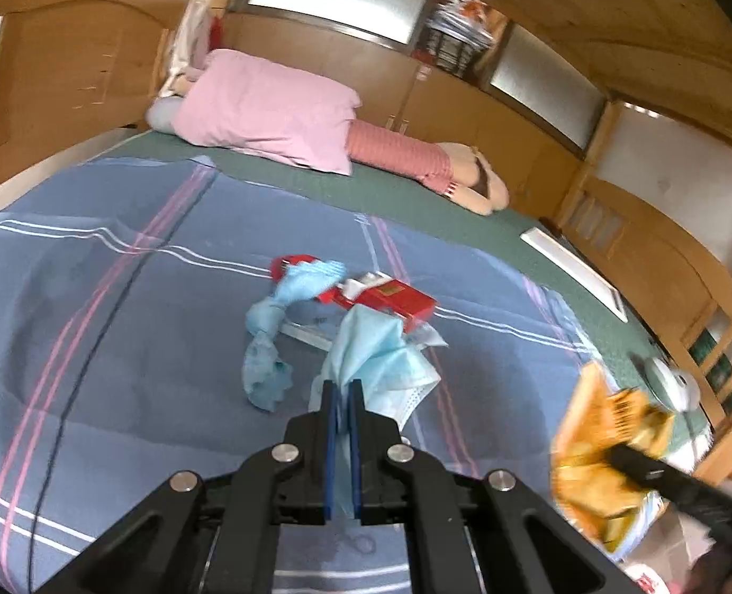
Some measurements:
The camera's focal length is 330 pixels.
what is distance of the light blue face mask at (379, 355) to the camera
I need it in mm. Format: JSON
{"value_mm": 135}

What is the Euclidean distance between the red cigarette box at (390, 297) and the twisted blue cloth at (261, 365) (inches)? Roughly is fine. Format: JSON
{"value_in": 6}

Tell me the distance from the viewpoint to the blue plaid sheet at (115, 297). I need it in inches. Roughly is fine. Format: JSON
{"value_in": 9}

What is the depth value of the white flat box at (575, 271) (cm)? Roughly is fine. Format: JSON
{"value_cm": 105}

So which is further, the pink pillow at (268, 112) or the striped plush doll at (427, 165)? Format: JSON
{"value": "striped plush doll"}

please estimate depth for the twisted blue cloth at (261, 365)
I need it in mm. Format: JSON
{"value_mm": 246}

